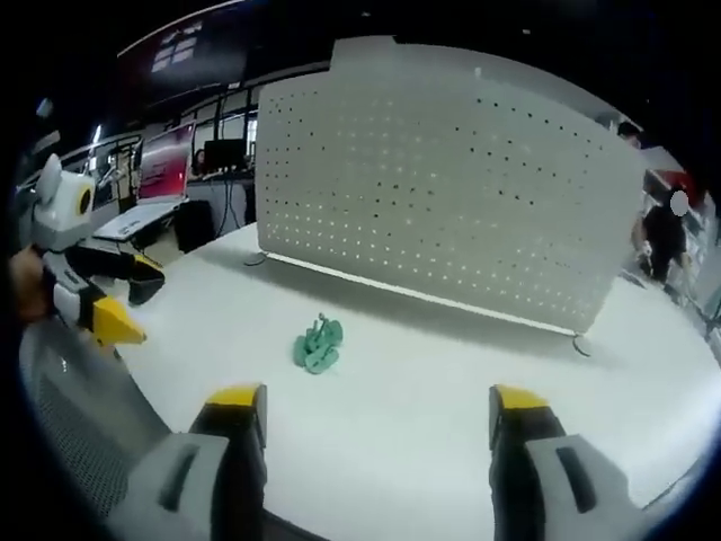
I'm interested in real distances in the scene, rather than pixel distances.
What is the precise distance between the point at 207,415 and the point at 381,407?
194mm

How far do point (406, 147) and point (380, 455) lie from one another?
0.380 m

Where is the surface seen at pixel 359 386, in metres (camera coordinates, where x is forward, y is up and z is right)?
(0.245, -0.122, -0.016)

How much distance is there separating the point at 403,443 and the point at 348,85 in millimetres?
475

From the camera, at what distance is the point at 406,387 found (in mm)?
248

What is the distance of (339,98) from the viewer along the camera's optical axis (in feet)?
0.979

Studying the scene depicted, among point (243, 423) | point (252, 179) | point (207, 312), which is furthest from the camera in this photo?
point (252, 179)

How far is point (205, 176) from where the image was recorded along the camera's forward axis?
7.107 feet

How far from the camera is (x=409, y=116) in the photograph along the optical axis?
11.19 inches

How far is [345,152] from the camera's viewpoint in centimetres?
34.0

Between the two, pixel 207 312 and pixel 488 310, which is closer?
pixel 207 312

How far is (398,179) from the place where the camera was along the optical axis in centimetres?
33.5

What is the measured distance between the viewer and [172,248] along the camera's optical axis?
6.785ft

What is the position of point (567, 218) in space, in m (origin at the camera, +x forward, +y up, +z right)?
(0.265, 0.088, 0.291)

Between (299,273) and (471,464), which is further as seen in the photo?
(299,273)

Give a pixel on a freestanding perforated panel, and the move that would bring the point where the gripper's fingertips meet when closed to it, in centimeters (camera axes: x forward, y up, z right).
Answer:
(451, 192), offset (18.9, 17.7, 9.9)

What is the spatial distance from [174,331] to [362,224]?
35.4 centimetres

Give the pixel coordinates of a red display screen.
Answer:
(167, 149)

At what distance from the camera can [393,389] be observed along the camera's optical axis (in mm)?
245
